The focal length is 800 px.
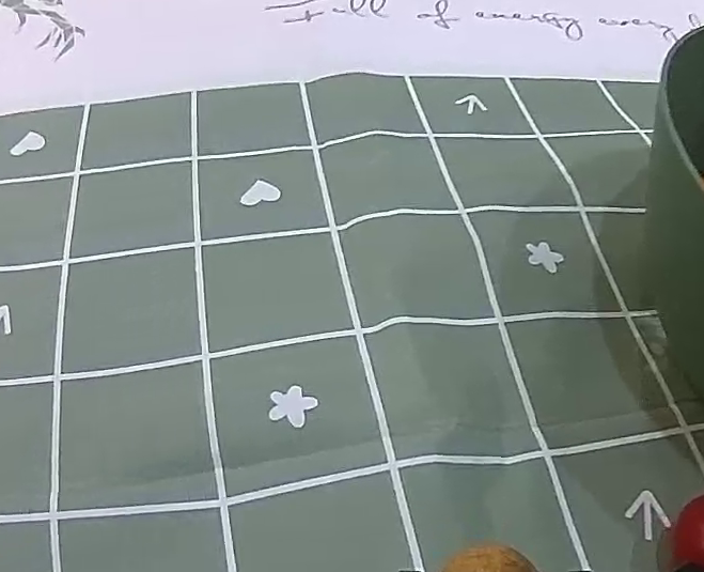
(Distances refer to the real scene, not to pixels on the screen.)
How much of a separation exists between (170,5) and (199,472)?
278 mm

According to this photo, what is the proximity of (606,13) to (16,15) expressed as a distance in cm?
33.0

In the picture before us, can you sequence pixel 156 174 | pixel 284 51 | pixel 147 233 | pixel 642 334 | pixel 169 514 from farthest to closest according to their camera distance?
1. pixel 284 51
2. pixel 156 174
3. pixel 147 233
4. pixel 642 334
5. pixel 169 514

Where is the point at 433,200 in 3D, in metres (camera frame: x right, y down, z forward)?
(0.029, -0.032, 0.294)

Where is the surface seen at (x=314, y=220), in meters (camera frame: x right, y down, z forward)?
(-0.014, -0.023, 0.287)

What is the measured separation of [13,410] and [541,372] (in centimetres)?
16.4

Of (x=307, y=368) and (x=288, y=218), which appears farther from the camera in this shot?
(x=288, y=218)

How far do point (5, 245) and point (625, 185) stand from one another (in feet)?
0.79

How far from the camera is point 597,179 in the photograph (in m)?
0.31

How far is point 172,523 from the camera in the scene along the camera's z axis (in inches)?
8.04

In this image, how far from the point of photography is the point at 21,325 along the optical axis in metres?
0.25

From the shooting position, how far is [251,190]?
298 mm

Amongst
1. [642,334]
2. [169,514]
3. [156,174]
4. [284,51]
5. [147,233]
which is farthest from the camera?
[284,51]

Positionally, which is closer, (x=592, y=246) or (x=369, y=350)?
(x=369, y=350)

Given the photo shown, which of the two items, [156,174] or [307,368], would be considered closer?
[307,368]

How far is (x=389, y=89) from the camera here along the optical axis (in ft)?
1.15

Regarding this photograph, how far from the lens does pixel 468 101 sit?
0.35 m

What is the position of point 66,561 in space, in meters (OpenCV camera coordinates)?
(-0.079, 0.070, 0.195)

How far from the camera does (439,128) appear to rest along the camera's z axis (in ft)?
1.08

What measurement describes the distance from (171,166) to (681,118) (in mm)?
189

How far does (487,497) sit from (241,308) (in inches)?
3.91

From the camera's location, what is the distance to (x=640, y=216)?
0.977 feet

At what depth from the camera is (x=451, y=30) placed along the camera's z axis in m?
0.40
